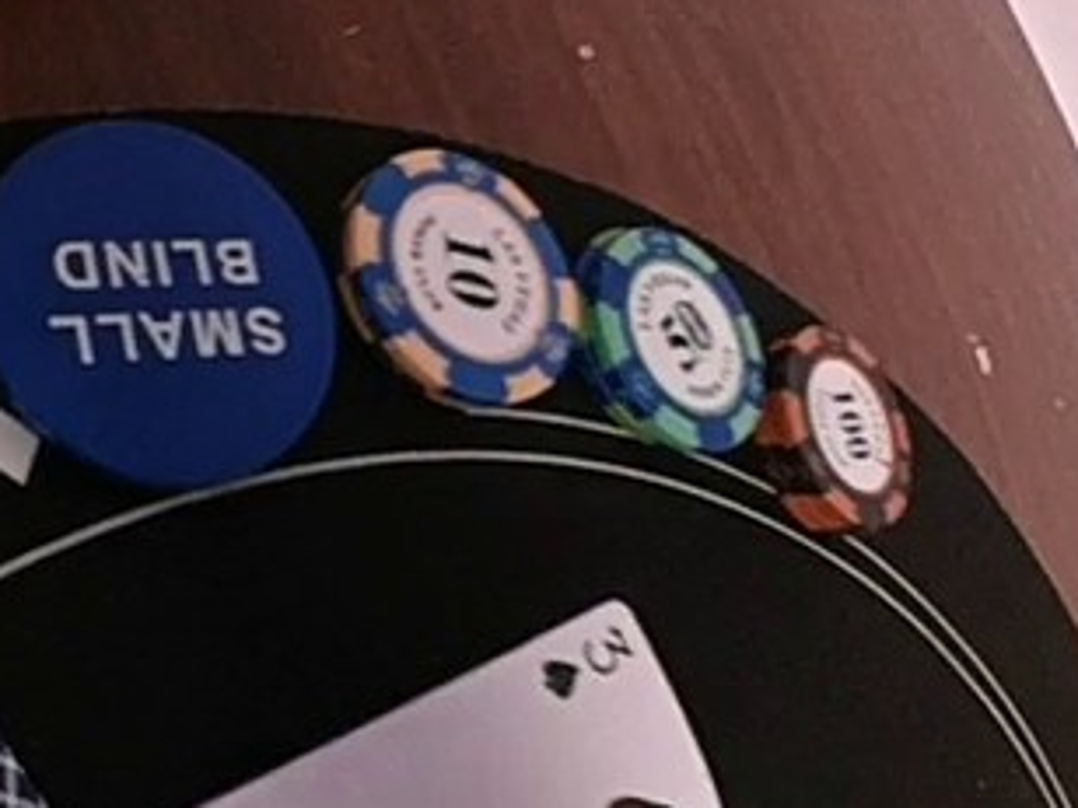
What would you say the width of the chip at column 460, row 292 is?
about 1.6 inches

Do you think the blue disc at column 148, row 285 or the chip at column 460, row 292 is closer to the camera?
the blue disc

